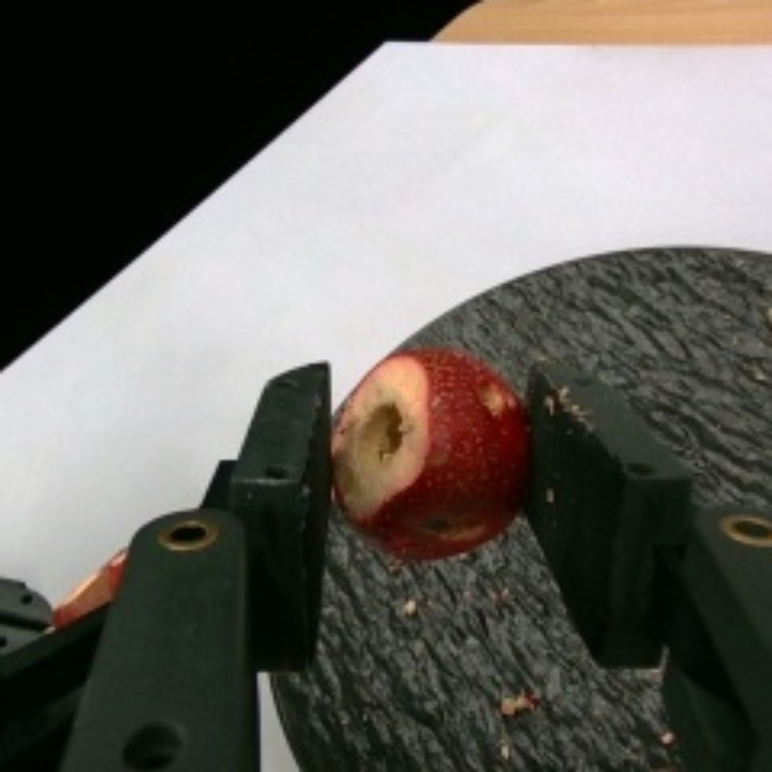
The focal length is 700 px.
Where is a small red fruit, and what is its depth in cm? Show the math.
Position in the image: (429, 426)
Endpoints: (431, 349), (431, 558)
Size in the image = 558 - 349 = 209 px
Physical size: about 2.9 cm
Depth = focal length * physical size / size in the image = 700 * 2.9 / 209 = 9.7 cm
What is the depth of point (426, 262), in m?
0.348
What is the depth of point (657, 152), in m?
0.320
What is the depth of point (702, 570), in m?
0.066
